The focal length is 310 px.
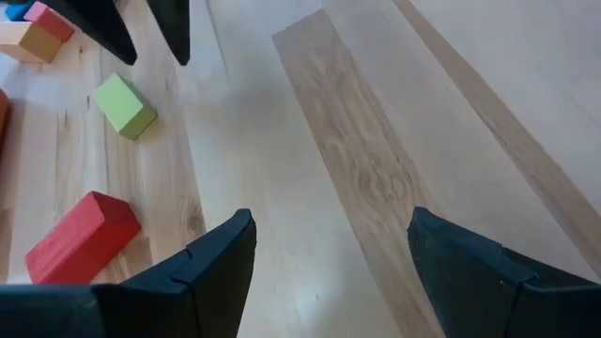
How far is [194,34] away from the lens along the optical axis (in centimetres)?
26.3

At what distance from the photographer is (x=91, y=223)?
7.53 inches

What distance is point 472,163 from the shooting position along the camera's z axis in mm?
164

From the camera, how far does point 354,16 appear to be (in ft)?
0.72

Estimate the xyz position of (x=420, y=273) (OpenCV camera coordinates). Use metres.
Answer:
(0.037, 0.033, 0.097)

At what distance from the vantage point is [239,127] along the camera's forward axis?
0.22m

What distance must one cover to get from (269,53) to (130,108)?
0.390 feet

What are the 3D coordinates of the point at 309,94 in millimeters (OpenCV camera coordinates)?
(4, -53, 209)

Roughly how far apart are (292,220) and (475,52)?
0.495 ft

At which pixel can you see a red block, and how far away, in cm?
(83, 238), 19.0 cm

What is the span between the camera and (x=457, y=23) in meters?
0.19

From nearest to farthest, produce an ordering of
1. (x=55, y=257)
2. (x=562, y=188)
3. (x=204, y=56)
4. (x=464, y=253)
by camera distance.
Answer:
(x=464, y=253)
(x=562, y=188)
(x=55, y=257)
(x=204, y=56)

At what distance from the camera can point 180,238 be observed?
203 millimetres

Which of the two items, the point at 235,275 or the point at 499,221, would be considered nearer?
the point at 235,275

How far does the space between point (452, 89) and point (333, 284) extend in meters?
0.13

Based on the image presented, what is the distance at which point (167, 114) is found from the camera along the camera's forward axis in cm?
24.3

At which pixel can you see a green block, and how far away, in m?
[123, 106], 0.245 m

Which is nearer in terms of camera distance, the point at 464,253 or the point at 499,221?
the point at 464,253

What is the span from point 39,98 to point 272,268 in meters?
0.31
